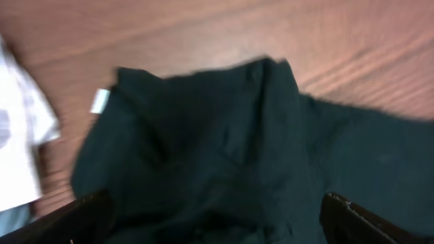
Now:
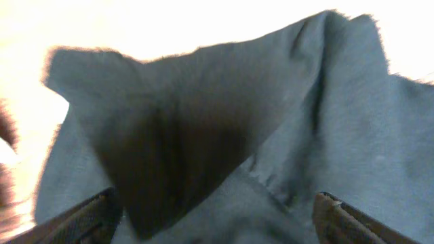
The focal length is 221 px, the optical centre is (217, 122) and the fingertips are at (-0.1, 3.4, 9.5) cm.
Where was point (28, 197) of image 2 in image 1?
[65, 167]
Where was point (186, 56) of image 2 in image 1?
[188, 77]
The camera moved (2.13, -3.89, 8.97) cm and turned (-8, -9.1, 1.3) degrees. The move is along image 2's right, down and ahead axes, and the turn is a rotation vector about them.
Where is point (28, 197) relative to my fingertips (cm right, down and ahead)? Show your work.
Same point in image 1: (65, 167)
Lens distortion: small
Without the rotation = (65, 167) rotated by (8, 9.1, -1.3) degrees = (115, 136)
Disparity in x = 115 - 28 = 87 px
Pixels from centre = 115 - 217 = -102 px
Depth = (focal length * move right - pixels from centre * move ahead) / disparity = (221 * 2.13 - (-102) * 8.97) / 87 = (470.73 - (-914.94)) / 87 = 1385.67 / 87 = 15.9 cm
Right of the camera ~ -13.8 cm
Down from the camera ~ 5.5 cm
From the fingertips = (right, down, depth) - fingertips = (-13.8, 5.5, 15.9) - (-0.1, 3.4, 9.5) = (-13.7, 2.1, 6.4) cm
Would the fingertips close on that exact spot? no
